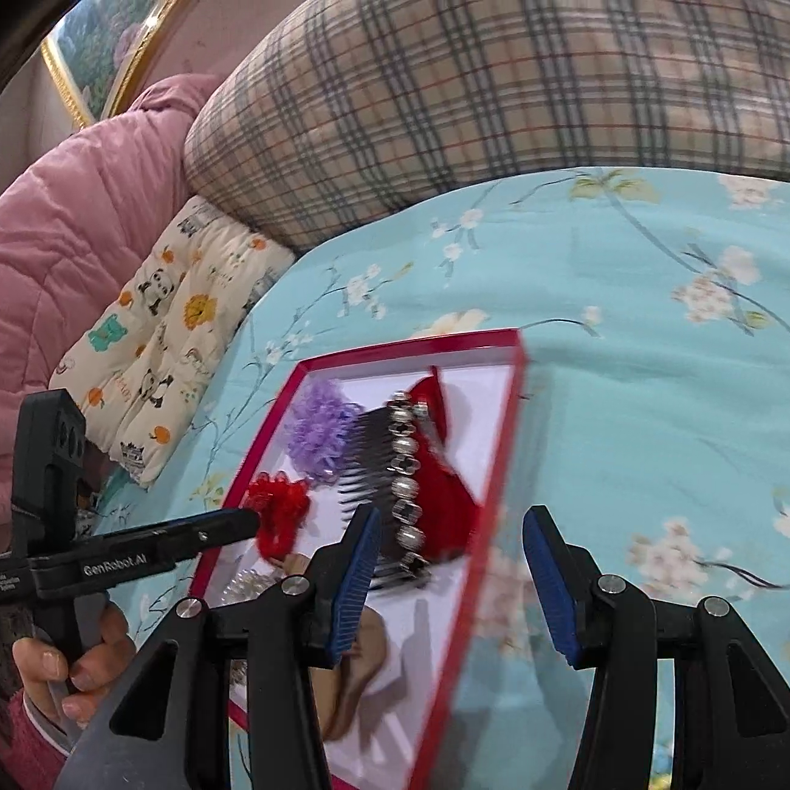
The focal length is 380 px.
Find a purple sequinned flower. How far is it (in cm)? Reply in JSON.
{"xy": [322, 415], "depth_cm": 26.4}
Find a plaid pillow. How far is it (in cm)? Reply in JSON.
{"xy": [366, 108], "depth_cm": 30.3}
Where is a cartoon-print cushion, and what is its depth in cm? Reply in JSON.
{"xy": [137, 374], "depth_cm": 39.9}
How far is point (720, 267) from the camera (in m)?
0.200
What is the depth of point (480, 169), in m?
0.343
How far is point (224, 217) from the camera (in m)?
0.491
